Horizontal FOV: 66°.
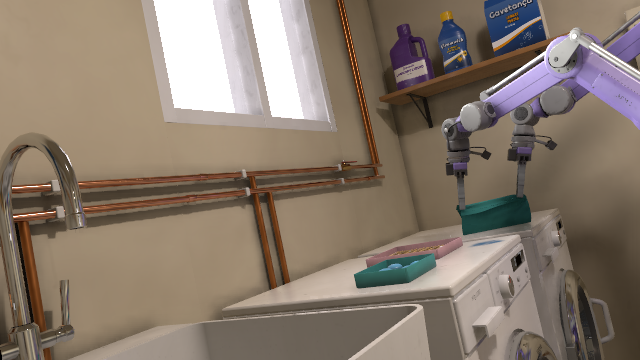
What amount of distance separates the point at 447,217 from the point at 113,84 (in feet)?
5.104

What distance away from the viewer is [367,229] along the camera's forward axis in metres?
1.851

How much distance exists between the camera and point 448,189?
7.121ft

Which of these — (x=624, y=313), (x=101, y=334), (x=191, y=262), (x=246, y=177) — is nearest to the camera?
(x=101, y=334)

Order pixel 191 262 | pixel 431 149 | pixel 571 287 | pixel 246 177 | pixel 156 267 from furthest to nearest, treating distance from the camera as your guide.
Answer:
1. pixel 431 149
2. pixel 571 287
3. pixel 246 177
4. pixel 191 262
5. pixel 156 267

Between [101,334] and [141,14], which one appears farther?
[141,14]

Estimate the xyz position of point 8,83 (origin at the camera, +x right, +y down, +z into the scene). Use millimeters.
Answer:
(-554, -171, 873)

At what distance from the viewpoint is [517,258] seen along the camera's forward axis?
4.074 feet

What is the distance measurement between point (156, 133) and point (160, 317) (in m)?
0.407

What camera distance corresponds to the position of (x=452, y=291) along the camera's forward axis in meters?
0.834

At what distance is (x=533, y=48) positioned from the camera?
1.753m

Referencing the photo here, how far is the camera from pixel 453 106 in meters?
2.139

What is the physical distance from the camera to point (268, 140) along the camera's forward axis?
1.464m

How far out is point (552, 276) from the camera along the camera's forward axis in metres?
1.493

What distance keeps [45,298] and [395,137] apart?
1682 mm

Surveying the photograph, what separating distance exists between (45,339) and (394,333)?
0.552 metres

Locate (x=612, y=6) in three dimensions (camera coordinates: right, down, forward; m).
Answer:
(1.074, -0.637, 1.804)

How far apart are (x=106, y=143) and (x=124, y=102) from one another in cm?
11.1

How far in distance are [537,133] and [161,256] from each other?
1.551 metres

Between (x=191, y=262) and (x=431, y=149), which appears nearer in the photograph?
(x=191, y=262)

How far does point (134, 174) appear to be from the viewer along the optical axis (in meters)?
1.050

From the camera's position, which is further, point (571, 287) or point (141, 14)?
point (571, 287)

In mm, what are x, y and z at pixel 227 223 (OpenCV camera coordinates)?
(-235, 110, 1248)
